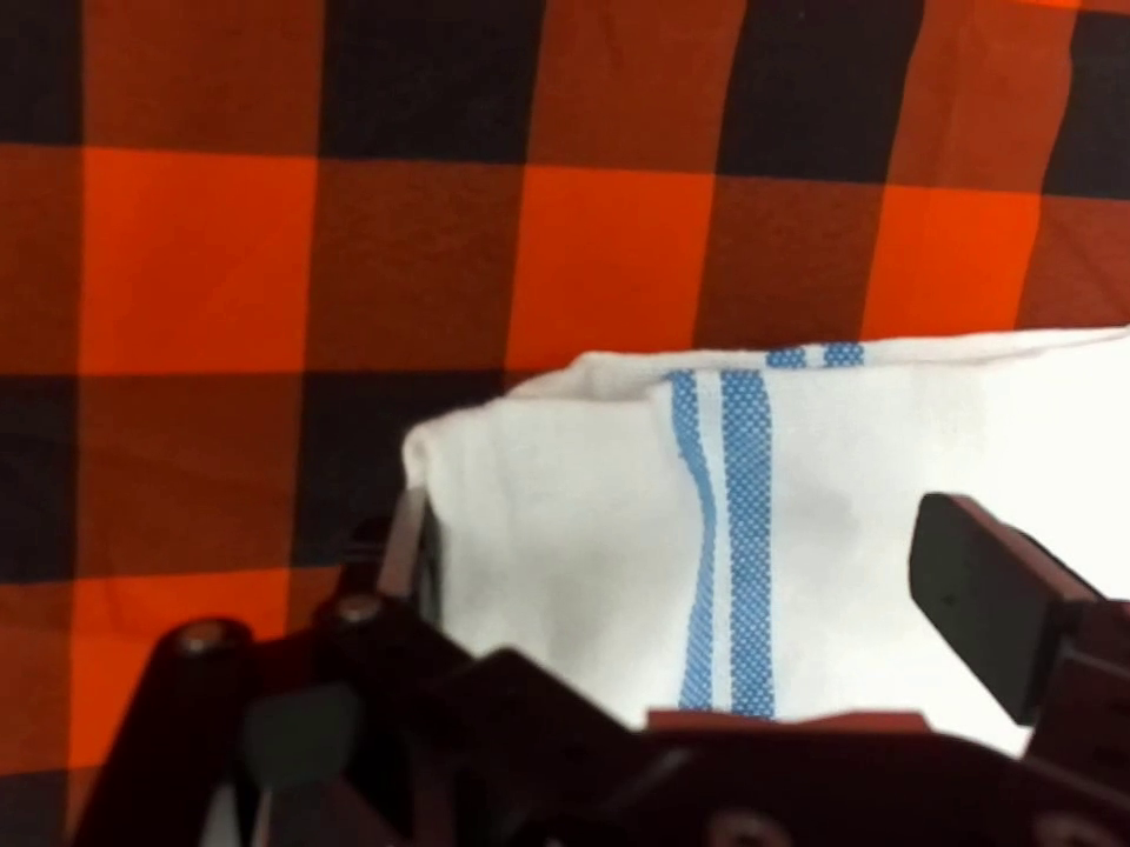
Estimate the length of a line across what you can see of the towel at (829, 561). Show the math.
Physical size ≈ 8.6 cm
Opposite edges: (818, 345), (838, 712)
Apparent size = sqrt((838 - 818)^2 + (712 - 345)^2) = 368 px
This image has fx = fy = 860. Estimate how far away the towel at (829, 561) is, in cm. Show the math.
Depth = focal length * physical size / apparent size = 860 * 8.6 / 368 = 20.1 cm
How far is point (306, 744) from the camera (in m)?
0.112
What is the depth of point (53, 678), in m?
0.170
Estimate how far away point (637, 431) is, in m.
0.176
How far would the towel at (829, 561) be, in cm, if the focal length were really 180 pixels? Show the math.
Depth = focal length * physical size / apparent size = 180 * 8.6 / 368 = 4.2 cm
